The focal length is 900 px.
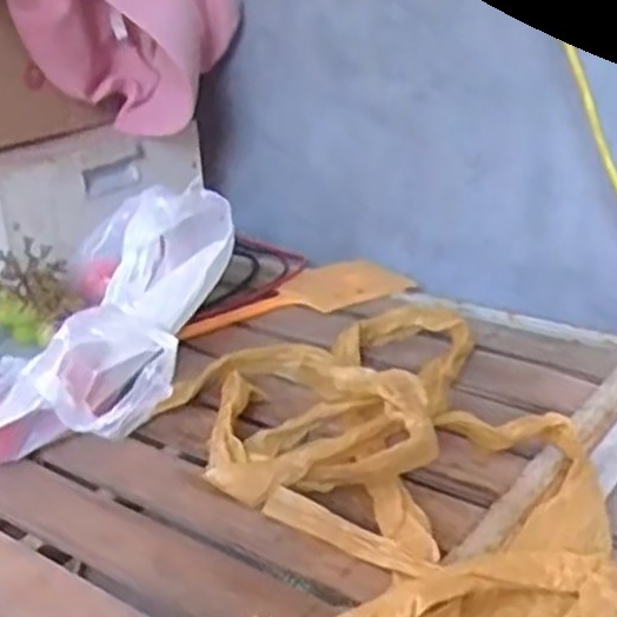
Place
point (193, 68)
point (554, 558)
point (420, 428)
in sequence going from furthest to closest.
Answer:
1. point (193, 68)
2. point (420, 428)
3. point (554, 558)

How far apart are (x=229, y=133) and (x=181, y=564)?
736 mm

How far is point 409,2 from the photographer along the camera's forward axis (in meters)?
1.012

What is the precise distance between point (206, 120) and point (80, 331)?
1.945 ft

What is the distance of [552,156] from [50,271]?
534 millimetres

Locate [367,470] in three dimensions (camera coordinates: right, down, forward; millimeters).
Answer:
(45, 123, 680)

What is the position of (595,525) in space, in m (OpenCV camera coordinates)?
(0.197, 0.150, 0.618)

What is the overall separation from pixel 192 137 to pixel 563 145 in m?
0.456

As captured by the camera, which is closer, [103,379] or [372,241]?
[103,379]

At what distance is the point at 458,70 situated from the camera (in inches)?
38.26

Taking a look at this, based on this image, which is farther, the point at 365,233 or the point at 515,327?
the point at 365,233

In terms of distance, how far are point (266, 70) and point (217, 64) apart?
2.50 inches

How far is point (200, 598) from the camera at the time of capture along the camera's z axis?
597mm

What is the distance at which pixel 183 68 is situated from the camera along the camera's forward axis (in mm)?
1087

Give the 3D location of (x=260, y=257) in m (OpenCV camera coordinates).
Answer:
(-0.060, -0.064, 1.124)

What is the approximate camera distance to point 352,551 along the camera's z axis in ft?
2.019

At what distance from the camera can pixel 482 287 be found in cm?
103.4

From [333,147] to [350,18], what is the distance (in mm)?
154

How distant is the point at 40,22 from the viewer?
102.0 centimetres

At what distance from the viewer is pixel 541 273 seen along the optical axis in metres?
1.003

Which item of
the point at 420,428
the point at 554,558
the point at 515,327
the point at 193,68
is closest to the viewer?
the point at 554,558

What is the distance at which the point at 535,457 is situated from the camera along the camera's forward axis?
2.324 ft

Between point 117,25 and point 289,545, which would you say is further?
point 117,25
